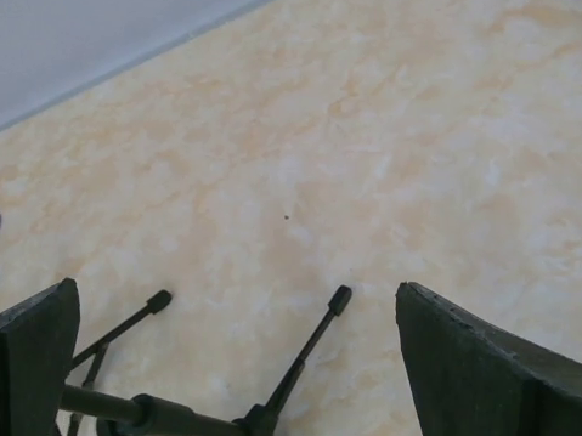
How far in front of the tool tip does the tripod stand at (x=145, y=418) sit along the gripper's pointing direction, ignoring sideways offset in cm?
0.7 cm
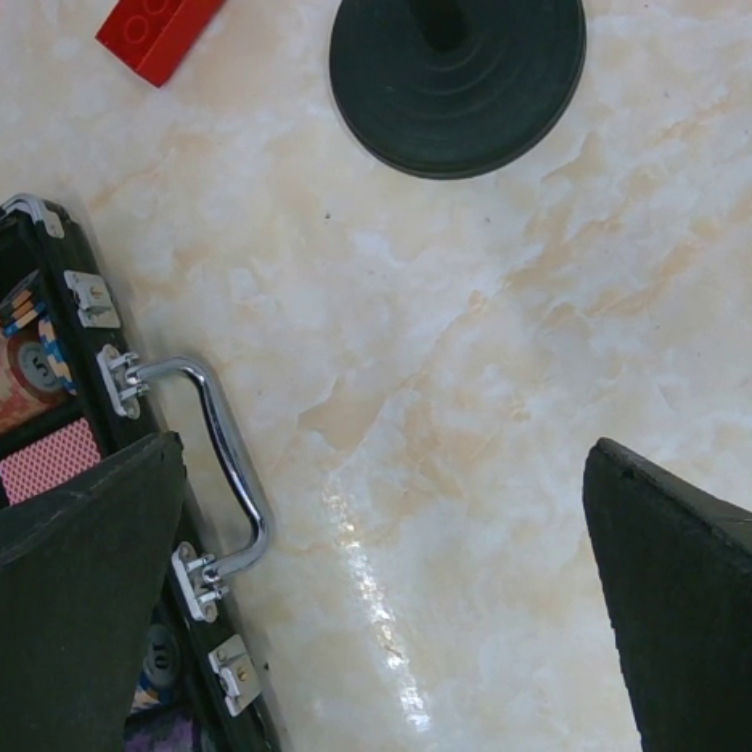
How far in front of the tool tip does the red block sit along the gripper's pointing direction, ignoring sideways offset?
Options: 25.0 cm | 13.1 cm
25.0 cm
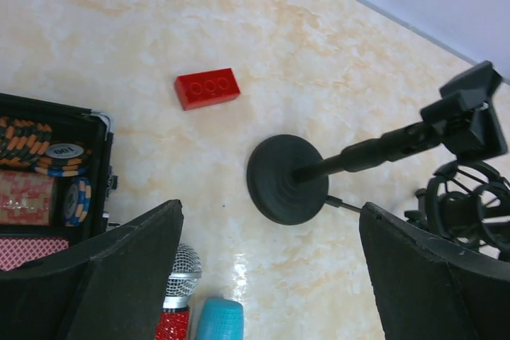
How far in front of the tool tip does the small red block sit along the gripper's pointing direction, ignoring sideways offset?
Options: 19.4 cm | 75.1 cm | 30.5 cm | 47.8 cm
19.4 cm
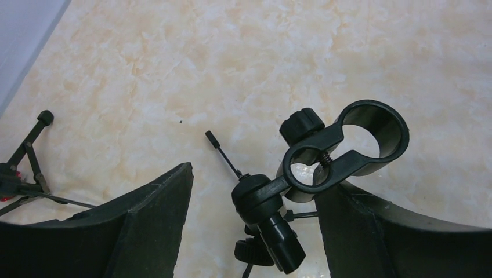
How far in front of the tool tip does the black tripod stand at (x=14, y=188) sit along the gripper's pointing direction, ignoring sideways offset?
Options: 1.4 cm | 0.8 cm | 4.3 cm | 2.4 cm
4.3 cm
